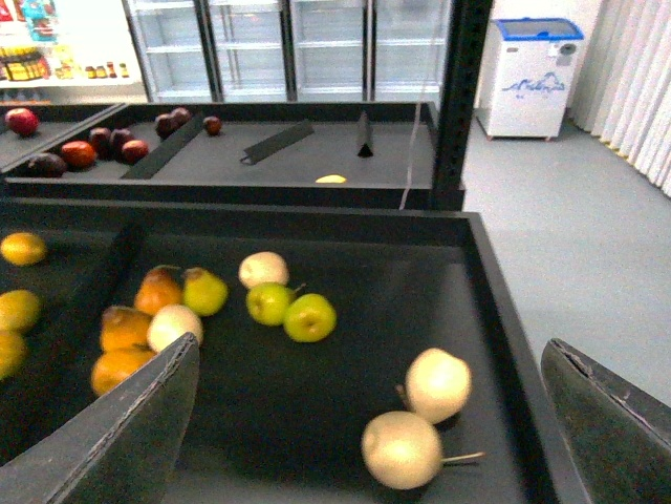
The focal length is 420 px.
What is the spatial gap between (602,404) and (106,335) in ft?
2.14

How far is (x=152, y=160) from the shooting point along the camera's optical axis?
51.79 inches

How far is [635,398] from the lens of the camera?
7.7cm

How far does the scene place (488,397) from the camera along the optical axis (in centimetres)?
55.7

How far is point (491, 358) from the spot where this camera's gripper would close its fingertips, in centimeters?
56.8

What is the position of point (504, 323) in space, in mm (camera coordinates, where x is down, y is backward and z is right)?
(96, -599, 243)

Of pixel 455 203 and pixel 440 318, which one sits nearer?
pixel 440 318

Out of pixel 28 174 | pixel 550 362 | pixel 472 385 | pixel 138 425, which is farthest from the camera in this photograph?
pixel 28 174

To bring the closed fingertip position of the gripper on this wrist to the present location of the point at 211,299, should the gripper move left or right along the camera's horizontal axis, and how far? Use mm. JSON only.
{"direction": "left", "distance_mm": 212}

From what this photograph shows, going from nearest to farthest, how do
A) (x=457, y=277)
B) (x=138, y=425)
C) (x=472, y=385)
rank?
(x=138, y=425), (x=472, y=385), (x=457, y=277)

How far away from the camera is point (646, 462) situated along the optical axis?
70mm

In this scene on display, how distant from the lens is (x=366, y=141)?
4.562ft

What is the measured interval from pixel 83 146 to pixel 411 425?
1.39 meters

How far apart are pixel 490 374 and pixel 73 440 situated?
1.968 ft

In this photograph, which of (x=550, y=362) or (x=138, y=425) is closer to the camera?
(x=138, y=425)

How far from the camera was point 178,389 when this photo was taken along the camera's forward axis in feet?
0.28

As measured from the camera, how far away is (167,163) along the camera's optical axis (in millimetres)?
1362

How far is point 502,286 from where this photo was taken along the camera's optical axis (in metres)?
0.68

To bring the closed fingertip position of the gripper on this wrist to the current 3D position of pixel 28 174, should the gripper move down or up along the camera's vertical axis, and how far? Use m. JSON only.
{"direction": "up", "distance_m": 0.264}

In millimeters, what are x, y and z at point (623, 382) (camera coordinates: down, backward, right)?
(24, -80, 56)

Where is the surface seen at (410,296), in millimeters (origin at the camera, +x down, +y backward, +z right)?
(70, -743, 132)

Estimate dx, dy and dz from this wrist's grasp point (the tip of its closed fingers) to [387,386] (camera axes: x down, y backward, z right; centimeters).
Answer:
(15.8, -47.9, 6.4)

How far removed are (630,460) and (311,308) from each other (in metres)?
0.56

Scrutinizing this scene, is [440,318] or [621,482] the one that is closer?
[621,482]

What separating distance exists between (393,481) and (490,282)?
372 mm

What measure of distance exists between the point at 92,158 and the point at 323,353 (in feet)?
3.88

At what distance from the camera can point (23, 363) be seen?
591 mm
